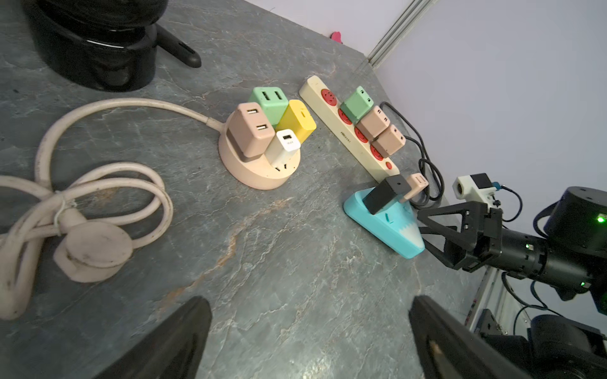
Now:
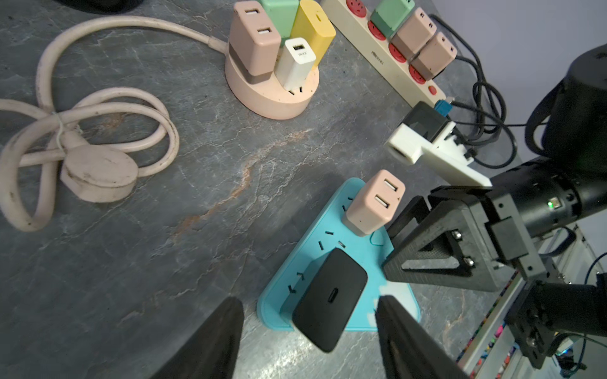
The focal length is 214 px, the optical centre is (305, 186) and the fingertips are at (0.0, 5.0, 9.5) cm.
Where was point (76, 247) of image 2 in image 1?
[48, 331]
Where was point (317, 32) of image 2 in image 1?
[301, 126]
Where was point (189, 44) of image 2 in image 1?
[187, 120]
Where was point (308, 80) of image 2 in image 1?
[292, 159]
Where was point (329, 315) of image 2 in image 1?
out of view
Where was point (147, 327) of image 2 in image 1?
out of view
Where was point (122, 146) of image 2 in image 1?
[116, 219]
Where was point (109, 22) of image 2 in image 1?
[118, 103]
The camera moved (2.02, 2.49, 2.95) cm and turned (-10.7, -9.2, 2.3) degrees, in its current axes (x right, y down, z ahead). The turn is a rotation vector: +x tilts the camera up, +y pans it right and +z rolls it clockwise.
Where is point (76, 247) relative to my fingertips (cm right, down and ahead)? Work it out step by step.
In image 1: (48, 331)
Lens distortion: small
With the camera's turn undone = (48, 331) rotated by (10.7, 9.2, -2.3) degrees = (140, 270)
Disparity in x = 140 - 76 = 64 px
Pixels from centre = 140 - 305 = -165 px
Depth = (focal length * move right - pixels from centre * move ahead) / disparity = (214 * 2.02 - (-165) * 2.95) / 64 = (432.28 - (-486.75)) / 64 = 919.03 / 64 = 14.4 cm
Right of the camera: about -15.6 cm
Down from the camera: about 3.8 cm
From the fingertips = (right, down, depth) - fingertips = (-15.6, 3.8, 14.4) - (0.0, 5.0, 9.5) = (-15.6, -1.2, 4.9) cm
Would closing now pinch that exact spot? no
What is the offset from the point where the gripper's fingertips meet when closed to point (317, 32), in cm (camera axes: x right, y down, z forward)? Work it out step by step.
In image 1: (301, 126)
Lens distortion: small, but non-square pixels can throw off triangulation
Estimated depth: about 20.3 cm
Right of the camera: about 1.1 cm
Down from the camera: about -13.8 cm
From the fingertips = (right, down, depth) - fingertips = (1.1, -13.8, 20.3) - (0.0, 5.0, 9.5) = (1.1, -18.8, 10.8) cm
Would closing now pinch that exact spot? no
